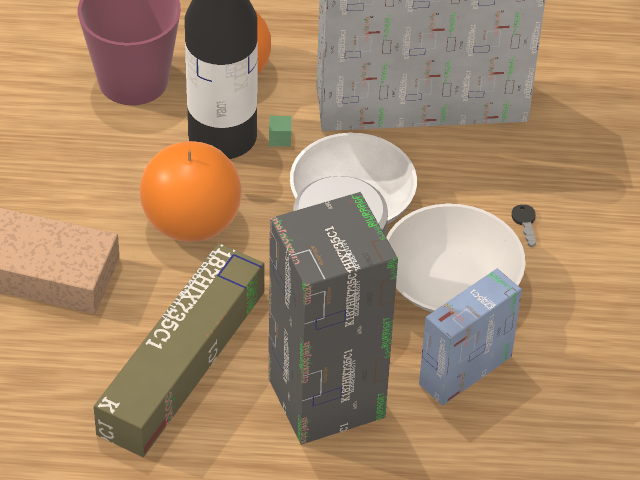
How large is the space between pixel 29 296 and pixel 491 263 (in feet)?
1.25

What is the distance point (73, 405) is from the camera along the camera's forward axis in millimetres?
1695

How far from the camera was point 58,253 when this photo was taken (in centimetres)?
175.3

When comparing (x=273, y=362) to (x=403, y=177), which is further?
(x=403, y=177)

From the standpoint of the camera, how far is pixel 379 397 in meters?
1.67

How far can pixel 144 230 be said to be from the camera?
1.81 meters

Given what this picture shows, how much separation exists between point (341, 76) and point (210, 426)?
0.34 metres

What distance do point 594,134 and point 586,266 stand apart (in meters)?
0.15

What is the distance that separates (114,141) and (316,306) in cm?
39.6

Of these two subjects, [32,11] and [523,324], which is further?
[32,11]

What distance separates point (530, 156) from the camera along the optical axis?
1.88 m

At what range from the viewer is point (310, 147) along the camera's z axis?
72.50 inches

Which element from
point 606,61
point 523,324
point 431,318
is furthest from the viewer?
point 606,61

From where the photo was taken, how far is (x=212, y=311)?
1.71 metres

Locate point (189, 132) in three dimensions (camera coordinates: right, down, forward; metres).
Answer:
(-0.113, -0.093, 1.871)

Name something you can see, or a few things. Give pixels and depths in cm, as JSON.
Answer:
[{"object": "key", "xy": [526, 221], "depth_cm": 182.5}, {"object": "block", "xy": [280, 131], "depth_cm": 186.5}]

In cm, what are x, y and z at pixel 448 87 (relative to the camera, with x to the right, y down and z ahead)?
(11.1, -13.1, 186.3)

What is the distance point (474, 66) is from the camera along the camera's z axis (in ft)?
6.06
